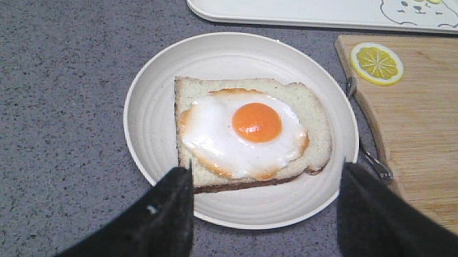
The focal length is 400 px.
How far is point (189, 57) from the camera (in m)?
0.385
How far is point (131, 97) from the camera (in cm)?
32.8
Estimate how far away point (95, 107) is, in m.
0.345
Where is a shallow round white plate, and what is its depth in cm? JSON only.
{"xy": [224, 54], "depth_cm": 40.2}
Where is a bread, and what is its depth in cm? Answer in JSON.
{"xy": [295, 94], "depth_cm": 37.7}
